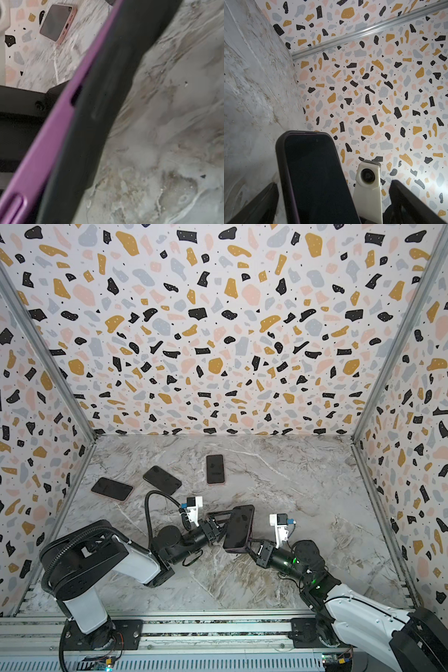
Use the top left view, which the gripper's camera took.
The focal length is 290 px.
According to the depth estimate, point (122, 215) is 281 mm from the camera.
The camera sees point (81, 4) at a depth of 538 mm.
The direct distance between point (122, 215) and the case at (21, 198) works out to 226 mm.
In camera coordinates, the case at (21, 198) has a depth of 68 mm.
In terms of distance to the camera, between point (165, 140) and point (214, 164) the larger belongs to point (165, 140).
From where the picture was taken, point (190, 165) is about 249 mm away.
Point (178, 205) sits 244 mm from the camera.
